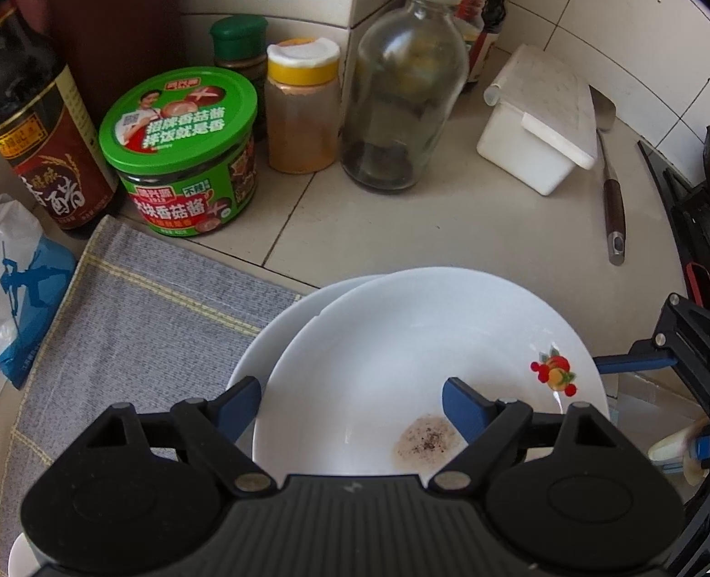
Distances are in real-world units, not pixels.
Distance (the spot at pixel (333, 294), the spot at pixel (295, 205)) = 103 mm
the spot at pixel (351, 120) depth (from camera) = 208 mm
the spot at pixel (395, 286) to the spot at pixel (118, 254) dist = 189 mm
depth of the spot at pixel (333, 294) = 166 mm
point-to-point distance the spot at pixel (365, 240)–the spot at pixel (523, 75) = 246 mm
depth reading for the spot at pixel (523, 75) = 262 mm
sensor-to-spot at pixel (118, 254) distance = 196 mm
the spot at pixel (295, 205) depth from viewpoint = 240 mm
